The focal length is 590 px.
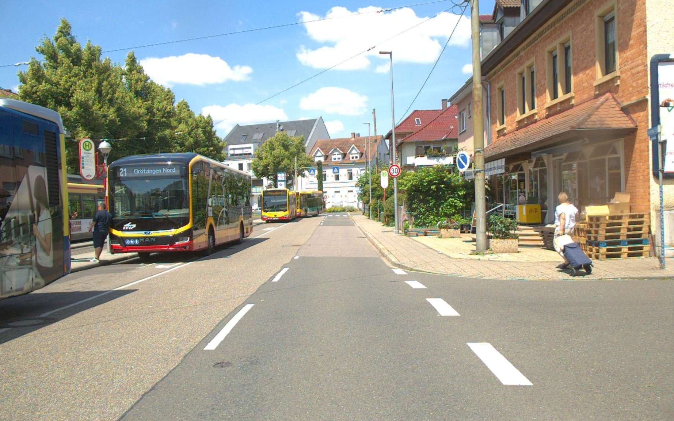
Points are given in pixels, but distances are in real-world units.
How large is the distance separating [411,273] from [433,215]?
14.7 meters

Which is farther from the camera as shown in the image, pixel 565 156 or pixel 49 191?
pixel 565 156

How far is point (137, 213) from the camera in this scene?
61.1 feet

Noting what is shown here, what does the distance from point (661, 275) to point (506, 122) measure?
1505 cm

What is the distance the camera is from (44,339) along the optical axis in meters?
7.05

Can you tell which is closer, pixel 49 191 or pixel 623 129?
pixel 49 191

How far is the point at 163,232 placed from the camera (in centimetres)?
1760

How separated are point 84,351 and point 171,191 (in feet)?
42.9

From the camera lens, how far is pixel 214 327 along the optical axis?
296 inches

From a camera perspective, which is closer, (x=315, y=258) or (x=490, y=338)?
(x=490, y=338)

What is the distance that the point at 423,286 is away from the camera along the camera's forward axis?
10.9m

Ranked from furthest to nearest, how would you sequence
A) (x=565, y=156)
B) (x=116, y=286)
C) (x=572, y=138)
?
1. (x=565, y=156)
2. (x=572, y=138)
3. (x=116, y=286)

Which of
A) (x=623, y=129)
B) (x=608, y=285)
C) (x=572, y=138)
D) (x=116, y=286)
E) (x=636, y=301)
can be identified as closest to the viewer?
(x=636, y=301)

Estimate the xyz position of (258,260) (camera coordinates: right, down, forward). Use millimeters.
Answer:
(-2385, 1443, 18001)

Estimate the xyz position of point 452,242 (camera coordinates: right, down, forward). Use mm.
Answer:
(4274, 1135, 21706)

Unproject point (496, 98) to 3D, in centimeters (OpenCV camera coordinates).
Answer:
(744, -499, 2736)

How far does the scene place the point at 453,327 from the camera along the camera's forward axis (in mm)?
7188

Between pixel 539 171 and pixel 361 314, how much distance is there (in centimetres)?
1498

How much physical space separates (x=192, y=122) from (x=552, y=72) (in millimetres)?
49100

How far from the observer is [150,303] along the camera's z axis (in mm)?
9731

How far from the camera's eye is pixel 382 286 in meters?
11.1

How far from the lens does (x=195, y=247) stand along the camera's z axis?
18.1 metres

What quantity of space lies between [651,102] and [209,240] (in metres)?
13.6
